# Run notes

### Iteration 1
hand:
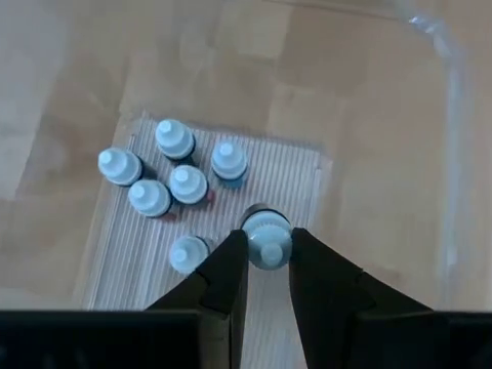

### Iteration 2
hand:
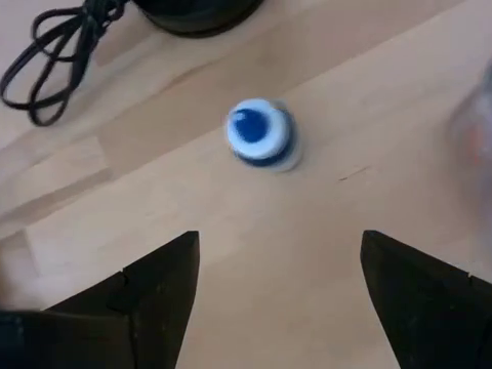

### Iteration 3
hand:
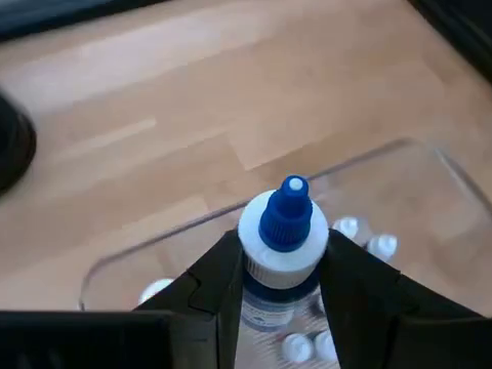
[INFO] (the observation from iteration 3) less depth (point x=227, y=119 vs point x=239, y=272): point x=239, y=272
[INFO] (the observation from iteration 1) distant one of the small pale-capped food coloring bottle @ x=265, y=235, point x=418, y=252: point x=418, y=252
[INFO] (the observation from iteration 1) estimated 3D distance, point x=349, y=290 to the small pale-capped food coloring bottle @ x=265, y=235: 41 mm
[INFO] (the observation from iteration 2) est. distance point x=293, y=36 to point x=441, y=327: 226 mm
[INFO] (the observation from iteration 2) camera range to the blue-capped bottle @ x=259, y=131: 150 mm
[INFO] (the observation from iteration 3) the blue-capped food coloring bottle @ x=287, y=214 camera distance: 83 mm
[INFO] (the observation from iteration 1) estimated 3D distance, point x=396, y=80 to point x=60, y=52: 209 mm
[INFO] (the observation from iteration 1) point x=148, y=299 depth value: 179 mm
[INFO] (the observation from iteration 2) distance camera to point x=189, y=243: 93 mm
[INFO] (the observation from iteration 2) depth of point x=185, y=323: 89 mm
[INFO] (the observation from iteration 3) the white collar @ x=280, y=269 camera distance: 89 mm
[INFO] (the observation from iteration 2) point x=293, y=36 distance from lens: 243 mm
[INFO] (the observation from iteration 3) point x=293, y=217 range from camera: 83 mm
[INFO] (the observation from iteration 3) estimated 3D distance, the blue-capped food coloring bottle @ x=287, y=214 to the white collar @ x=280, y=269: 16 mm
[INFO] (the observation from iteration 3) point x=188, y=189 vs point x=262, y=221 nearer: point x=262, y=221
